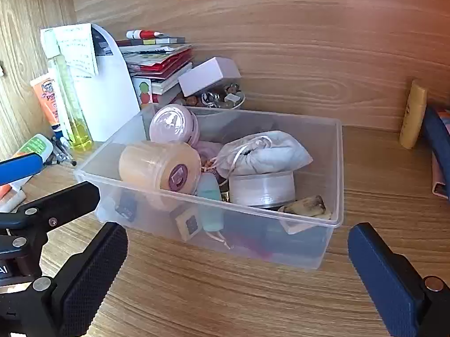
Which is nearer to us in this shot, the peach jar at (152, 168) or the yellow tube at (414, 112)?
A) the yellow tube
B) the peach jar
B
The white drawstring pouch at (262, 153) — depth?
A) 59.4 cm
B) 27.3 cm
B
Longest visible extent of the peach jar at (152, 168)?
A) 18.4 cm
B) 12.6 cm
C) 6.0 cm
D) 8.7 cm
D
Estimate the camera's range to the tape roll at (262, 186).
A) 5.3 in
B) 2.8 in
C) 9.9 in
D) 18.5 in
C
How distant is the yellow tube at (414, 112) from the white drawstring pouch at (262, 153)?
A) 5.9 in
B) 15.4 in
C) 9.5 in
C
